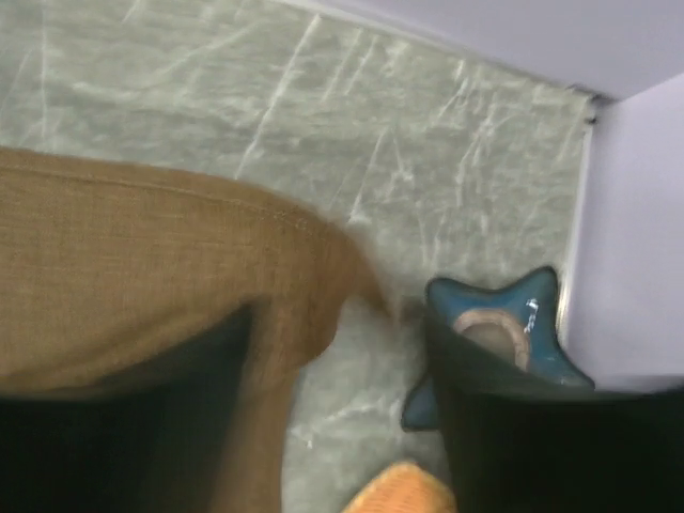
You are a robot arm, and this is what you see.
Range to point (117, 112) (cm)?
~37.9 centimetres

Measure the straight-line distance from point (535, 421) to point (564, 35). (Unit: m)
~0.456 metres

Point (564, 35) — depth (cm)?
~39.5 centimetres

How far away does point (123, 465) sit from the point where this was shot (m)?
~0.059 metres

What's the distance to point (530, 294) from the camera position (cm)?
~42.7 centimetres

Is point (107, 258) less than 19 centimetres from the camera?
Nope

